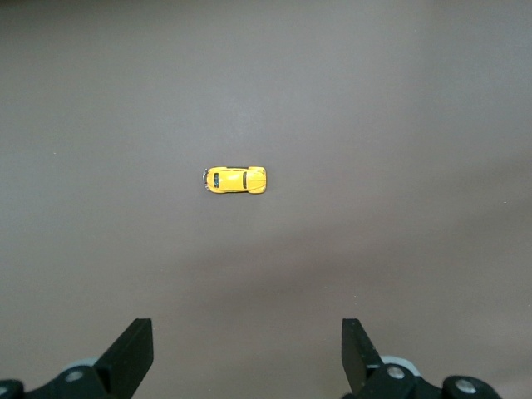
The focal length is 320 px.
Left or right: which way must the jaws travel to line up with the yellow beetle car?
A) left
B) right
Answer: A)
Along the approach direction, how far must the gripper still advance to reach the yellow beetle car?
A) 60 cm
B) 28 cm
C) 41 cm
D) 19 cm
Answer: C)
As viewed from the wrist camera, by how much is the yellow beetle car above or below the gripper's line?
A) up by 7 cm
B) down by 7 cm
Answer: A)
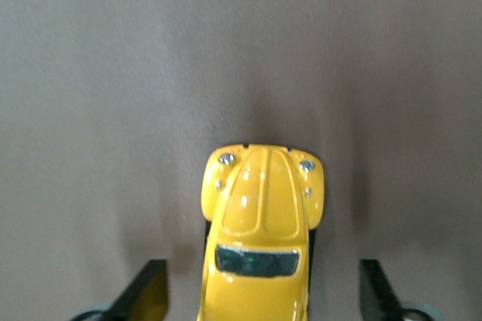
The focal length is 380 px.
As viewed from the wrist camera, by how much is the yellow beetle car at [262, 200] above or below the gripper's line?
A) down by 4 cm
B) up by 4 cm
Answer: B)
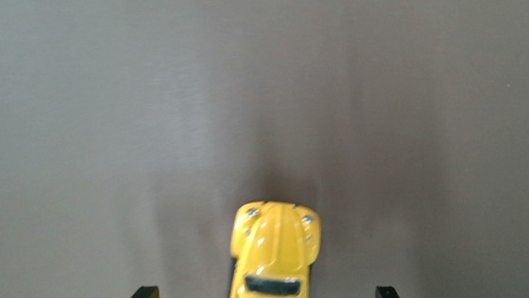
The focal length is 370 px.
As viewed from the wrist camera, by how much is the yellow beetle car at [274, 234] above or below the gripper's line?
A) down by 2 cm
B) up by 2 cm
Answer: B)
